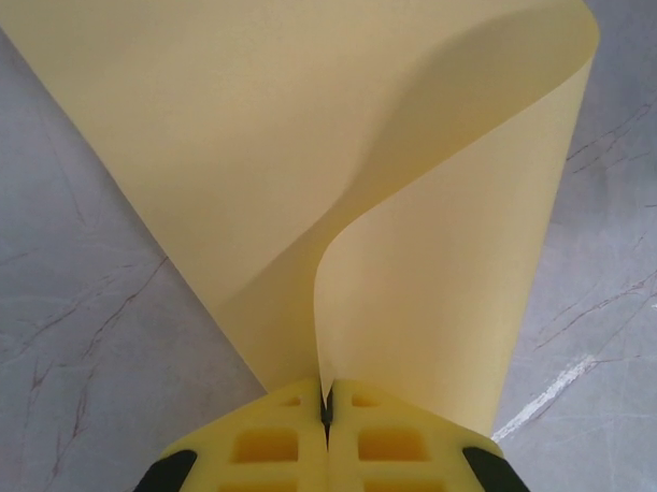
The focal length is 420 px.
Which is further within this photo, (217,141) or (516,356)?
(516,356)

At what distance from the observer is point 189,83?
7.7 cm

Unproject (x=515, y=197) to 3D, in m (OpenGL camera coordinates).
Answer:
(0.046, 0.012, -0.103)

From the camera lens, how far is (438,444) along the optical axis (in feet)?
0.210

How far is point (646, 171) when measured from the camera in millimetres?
115

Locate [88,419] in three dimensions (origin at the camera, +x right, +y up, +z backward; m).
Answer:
(-0.047, -0.034, -0.081)

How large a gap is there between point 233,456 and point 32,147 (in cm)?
6.2

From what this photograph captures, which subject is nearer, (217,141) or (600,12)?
(217,141)

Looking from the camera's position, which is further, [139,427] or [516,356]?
[516,356]

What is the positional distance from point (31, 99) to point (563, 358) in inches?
5.33

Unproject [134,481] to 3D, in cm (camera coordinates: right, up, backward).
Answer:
(-4.0, -4.8, -8.5)

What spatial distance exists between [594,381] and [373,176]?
0.089 meters

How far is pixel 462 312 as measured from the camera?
0.333 feet

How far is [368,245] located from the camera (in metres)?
0.093

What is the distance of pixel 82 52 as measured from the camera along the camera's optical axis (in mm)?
72

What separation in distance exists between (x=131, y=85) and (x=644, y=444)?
0.168m

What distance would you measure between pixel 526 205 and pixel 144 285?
0.294 feet

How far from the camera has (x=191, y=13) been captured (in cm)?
7.6

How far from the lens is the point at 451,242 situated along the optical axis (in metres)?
0.099

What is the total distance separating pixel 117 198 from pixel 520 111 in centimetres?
9.1

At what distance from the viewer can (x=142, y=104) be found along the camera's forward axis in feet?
0.248
